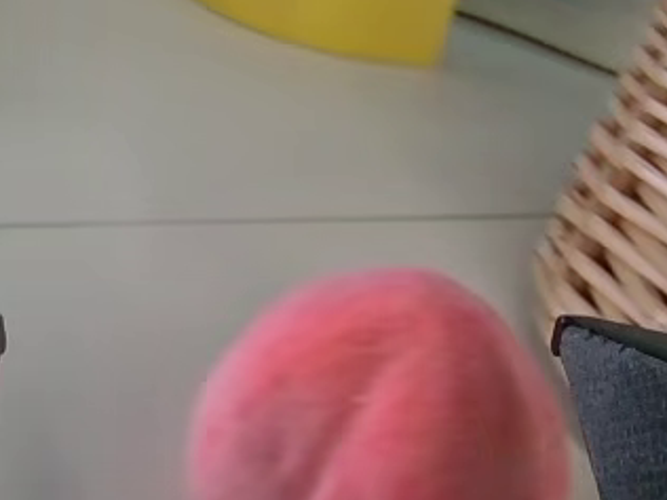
Prompt: How far does the camera sit from the spot at (216, 393), in cm?
Response: 14.3 cm

Prompt: Can you tell how far the spot at (402, 325) is from the camera, in cm?
Response: 13.5 cm

Prompt: depth of the spot at (243, 427)
Report lengths in cm.
Response: 13.7 cm

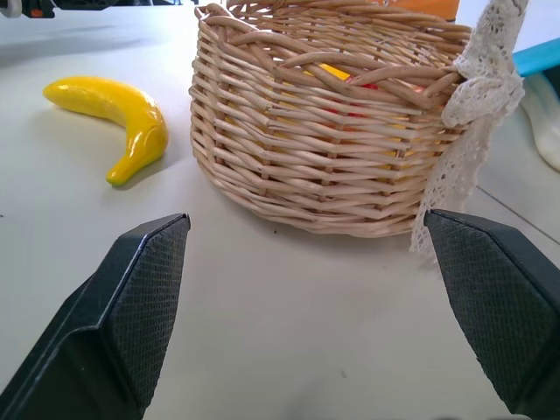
Prompt: How far does the camera sit from the spot at (271, 165), in cm?
Response: 19.0 cm

Prompt: Can you tell how far the spot at (542, 218) is from the camera, in cm?
Response: 25.0 cm

Prompt: depth of the spot at (464, 245)
Report lengths in cm.
Response: 8.2 cm

